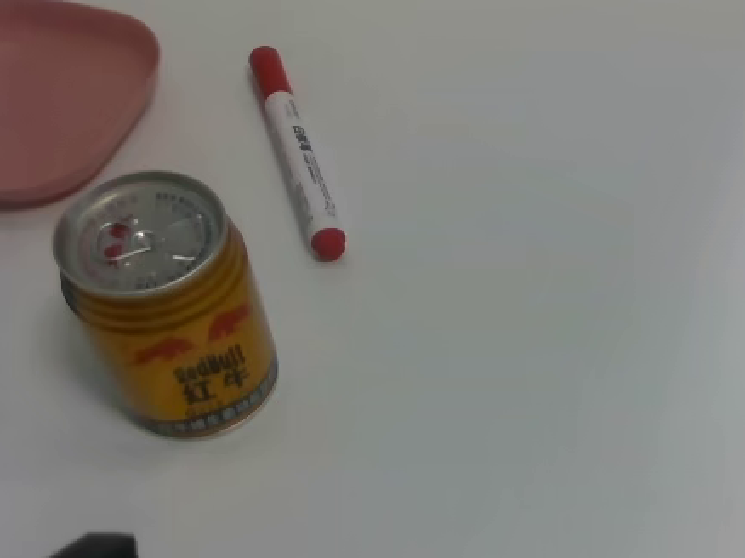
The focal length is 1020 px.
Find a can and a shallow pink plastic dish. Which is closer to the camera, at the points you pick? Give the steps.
Can: pixel (148, 249), depth ≈ 37.1 cm
Shallow pink plastic dish: pixel (70, 70), depth ≈ 54.5 cm
Compare the depths: 37.1 < 54.5
Closer: can
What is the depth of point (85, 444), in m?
0.42
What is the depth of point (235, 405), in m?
0.42
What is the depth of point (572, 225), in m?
0.50
